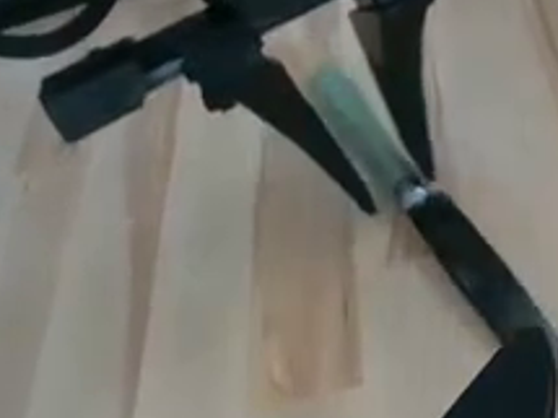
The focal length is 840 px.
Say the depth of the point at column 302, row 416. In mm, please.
290 mm

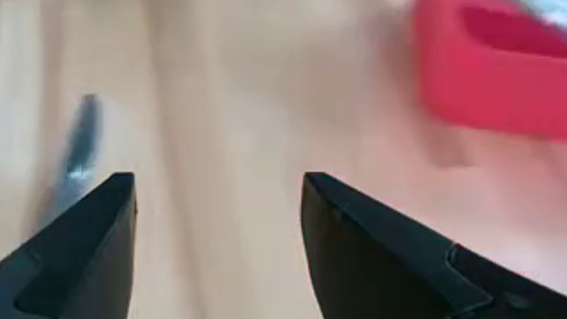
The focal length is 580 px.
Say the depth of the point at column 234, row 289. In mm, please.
274 mm

